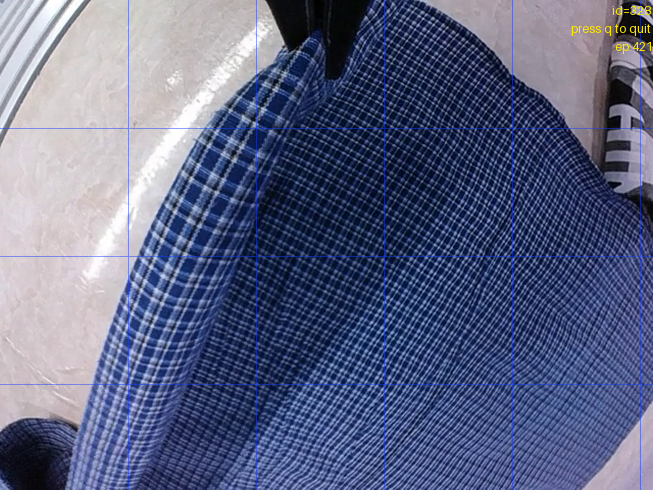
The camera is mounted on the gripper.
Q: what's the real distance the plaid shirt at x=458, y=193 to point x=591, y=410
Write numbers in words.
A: twenty-four centimetres
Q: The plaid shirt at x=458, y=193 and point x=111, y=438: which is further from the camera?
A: the plaid shirt at x=458, y=193
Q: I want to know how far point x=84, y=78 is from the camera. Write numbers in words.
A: nineteen centimetres
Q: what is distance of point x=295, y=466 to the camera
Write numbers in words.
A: twenty-two centimetres
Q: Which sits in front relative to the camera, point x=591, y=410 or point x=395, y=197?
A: point x=395, y=197
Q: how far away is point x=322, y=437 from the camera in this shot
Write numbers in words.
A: twenty-two centimetres
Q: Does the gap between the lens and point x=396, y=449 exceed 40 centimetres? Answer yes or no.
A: no
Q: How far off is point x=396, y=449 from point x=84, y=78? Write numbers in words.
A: thirty-four centimetres
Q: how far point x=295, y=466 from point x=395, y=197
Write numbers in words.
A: nineteen centimetres
